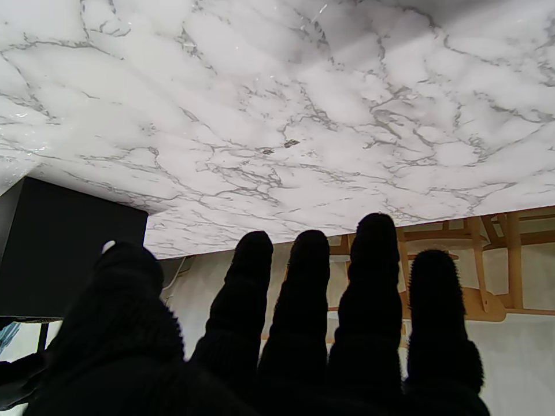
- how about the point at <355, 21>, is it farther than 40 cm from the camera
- no
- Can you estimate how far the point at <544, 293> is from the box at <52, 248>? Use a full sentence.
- A string stretched from the box at <52, 248> to the point at <544, 293> would measure 70.7 cm.
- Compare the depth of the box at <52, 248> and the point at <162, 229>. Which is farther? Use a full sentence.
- Between the box at <52, 248> and the point at <162, 229>, the object deeper in the scene is the point at <162, 229>.
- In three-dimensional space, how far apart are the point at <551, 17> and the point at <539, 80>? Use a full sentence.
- The actual distance between the point at <551, 17> and the point at <539, 80> is close to 4.8 cm.
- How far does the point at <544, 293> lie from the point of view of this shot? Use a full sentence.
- The point at <544, 293> has a depth from the camera of 49.4 cm.
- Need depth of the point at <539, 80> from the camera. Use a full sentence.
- Looking through the camera, the point at <539, 80> is about 18.4 cm away.
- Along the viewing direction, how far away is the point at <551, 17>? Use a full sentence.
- The range from the camera to the point at <551, 17> is 14.6 cm.
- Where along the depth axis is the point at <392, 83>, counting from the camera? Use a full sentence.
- As far as I can tell, the point at <392, 83> is 19.2 cm from the camera.
